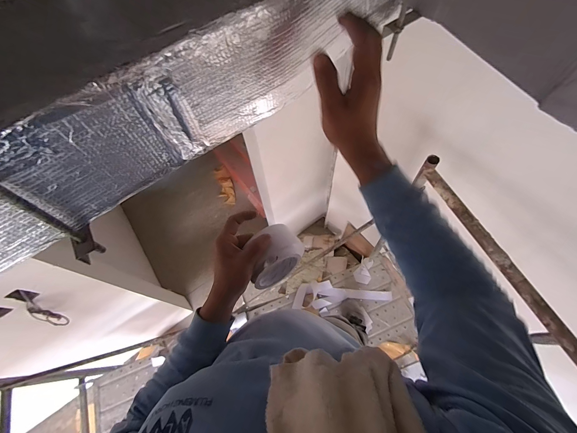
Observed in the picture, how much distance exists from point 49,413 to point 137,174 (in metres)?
2.68

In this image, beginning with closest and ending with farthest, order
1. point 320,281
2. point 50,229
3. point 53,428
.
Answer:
point 50,229, point 320,281, point 53,428

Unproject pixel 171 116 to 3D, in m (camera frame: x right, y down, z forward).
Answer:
(-0.130, -0.111, 0.288)

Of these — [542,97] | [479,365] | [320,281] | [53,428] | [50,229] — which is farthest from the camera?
[53,428]

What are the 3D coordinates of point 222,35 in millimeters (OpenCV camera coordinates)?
(-67, -182, 261)

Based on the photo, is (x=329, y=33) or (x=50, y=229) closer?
(x=50, y=229)

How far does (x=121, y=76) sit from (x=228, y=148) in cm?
228.8

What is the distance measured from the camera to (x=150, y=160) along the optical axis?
31.0cm

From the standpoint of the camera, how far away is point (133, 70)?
0.23m

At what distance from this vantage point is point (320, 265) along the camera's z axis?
2096 millimetres

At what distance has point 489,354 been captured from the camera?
251mm

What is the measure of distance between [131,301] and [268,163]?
1.09 meters

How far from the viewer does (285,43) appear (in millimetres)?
306

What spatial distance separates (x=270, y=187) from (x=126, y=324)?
1187mm

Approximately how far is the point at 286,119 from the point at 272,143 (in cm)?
14.0

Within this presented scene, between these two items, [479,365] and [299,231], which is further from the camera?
[299,231]

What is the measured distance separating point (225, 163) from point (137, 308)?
145.9 centimetres

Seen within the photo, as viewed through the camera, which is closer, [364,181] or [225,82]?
[225,82]

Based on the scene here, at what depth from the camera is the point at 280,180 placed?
63.58 inches

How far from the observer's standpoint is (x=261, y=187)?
1610 millimetres

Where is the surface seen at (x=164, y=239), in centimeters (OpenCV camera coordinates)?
(-123.9, 23.1, 259.9)

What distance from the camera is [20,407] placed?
5.909 feet

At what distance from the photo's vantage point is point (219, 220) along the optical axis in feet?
8.55
